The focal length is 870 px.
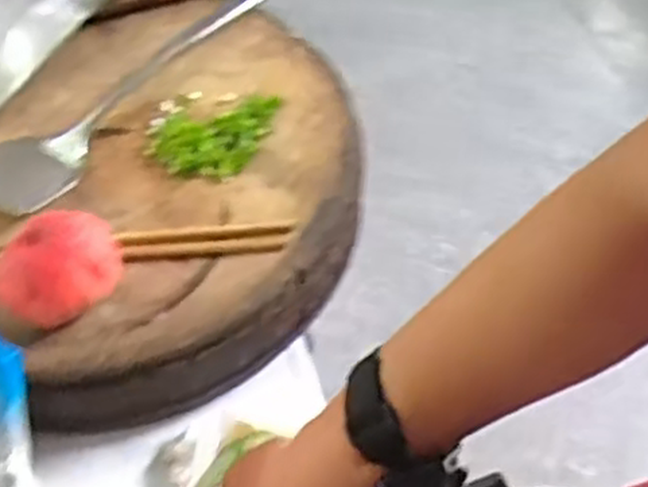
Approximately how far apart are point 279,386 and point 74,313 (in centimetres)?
18.6

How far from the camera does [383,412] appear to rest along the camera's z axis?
16.61 inches

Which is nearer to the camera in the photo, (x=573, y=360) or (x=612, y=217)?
(x=612, y=217)

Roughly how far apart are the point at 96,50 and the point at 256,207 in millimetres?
291

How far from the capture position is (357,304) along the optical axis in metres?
1.732

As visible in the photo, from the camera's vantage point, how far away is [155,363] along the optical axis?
637mm

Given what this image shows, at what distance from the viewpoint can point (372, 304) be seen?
68.24 inches

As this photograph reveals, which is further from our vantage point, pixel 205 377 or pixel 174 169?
pixel 174 169

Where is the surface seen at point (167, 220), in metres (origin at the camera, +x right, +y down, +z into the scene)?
(-0.129, -0.019, 0.711)

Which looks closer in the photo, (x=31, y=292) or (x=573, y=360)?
(x=573, y=360)

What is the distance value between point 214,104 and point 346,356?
3.319 feet

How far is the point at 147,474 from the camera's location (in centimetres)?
66.0

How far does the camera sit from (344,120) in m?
0.797

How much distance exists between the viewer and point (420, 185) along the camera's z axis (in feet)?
6.415

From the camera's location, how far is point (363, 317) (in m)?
1.738

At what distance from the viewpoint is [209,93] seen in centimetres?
82.6

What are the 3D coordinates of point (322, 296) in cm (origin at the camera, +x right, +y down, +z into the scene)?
(-0.2, 4.4, 73.9)

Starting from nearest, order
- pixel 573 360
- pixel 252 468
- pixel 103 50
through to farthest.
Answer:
pixel 573 360 < pixel 252 468 < pixel 103 50

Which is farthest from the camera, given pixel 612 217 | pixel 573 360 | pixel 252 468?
pixel 252 468

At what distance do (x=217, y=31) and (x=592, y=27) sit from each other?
160.7 centimetres

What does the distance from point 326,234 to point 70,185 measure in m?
0.225

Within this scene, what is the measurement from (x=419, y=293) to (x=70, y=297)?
3.882 feet

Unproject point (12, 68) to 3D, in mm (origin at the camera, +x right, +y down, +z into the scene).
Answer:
(-309, -174, 844)
